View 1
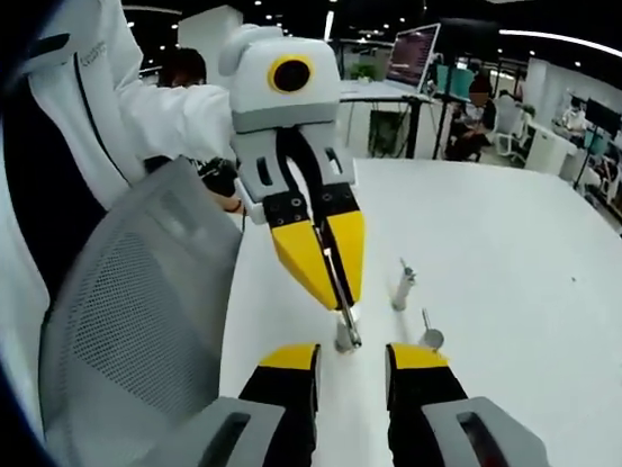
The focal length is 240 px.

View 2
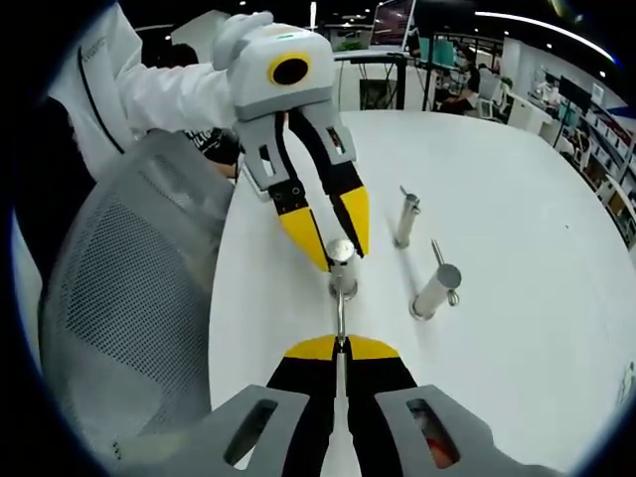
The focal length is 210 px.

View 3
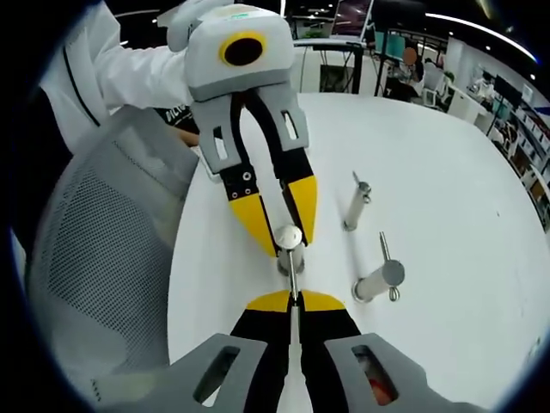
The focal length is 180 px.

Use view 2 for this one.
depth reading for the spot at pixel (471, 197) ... 25.7 cm.
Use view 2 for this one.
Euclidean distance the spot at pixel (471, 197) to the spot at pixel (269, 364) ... 32.8 cm.
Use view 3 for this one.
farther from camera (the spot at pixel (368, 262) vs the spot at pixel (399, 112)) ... The spot at pixel (399, 112).
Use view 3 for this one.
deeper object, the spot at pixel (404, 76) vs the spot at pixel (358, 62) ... The spot at pixel (404, 76).
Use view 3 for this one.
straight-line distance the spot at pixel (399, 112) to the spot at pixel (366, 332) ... 53.3 cm.
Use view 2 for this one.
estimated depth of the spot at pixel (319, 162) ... 15.7 cm.
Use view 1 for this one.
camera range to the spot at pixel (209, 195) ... 34.9 cm.
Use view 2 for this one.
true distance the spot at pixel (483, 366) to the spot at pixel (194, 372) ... 28.7 cm.
